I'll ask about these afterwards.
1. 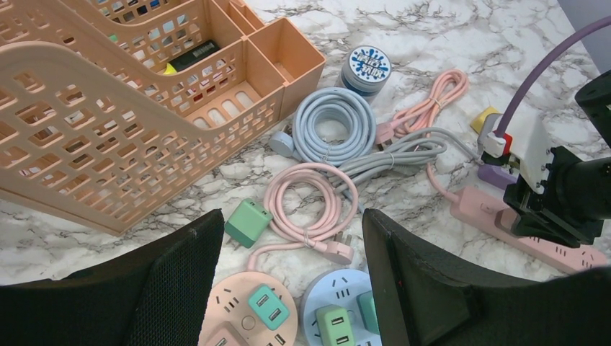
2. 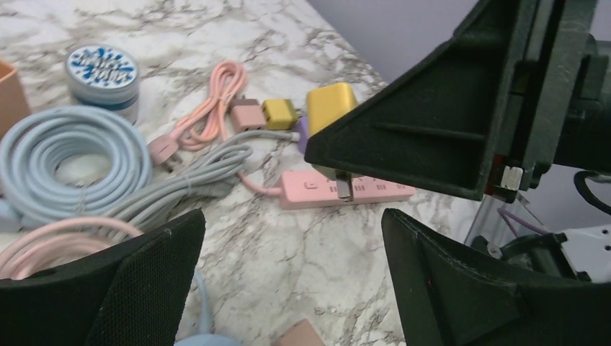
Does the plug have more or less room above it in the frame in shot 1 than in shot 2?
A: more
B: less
A: more
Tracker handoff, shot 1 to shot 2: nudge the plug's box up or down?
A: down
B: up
B: up
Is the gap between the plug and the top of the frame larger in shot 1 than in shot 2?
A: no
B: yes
B: yes
